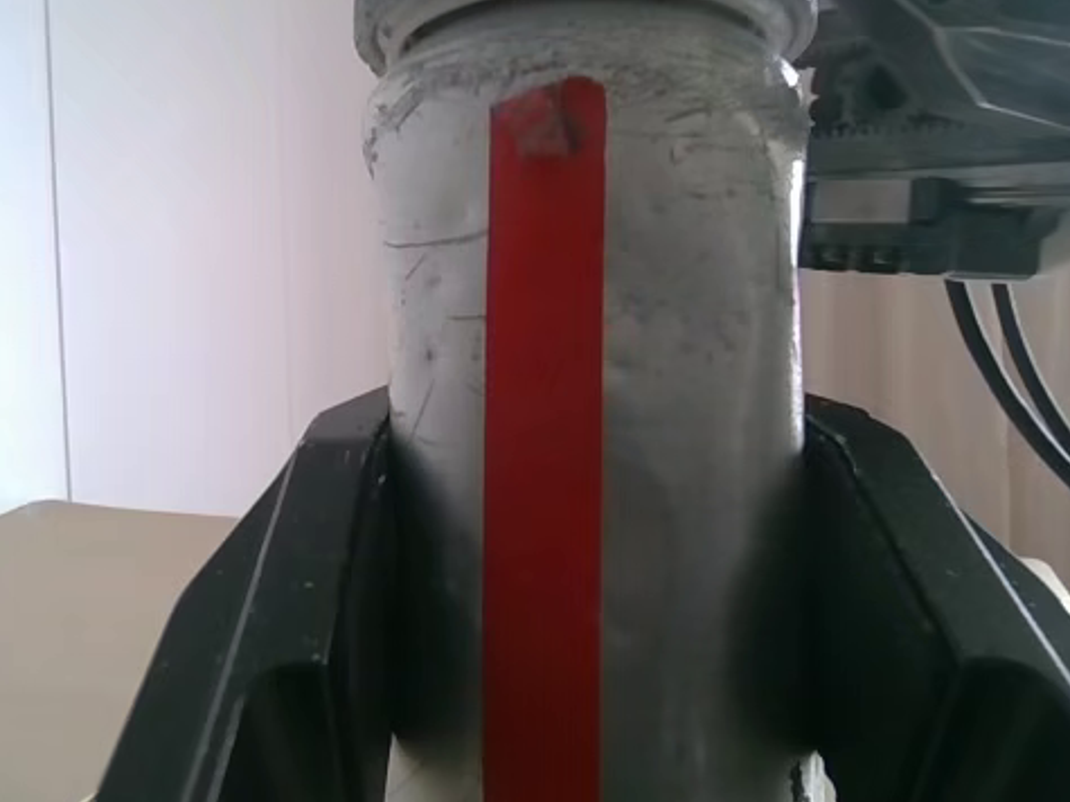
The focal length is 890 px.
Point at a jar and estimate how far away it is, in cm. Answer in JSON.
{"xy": [577, 476], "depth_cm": 6.7}
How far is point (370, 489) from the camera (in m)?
0.071
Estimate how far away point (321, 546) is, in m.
0.064
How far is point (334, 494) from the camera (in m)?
0.069
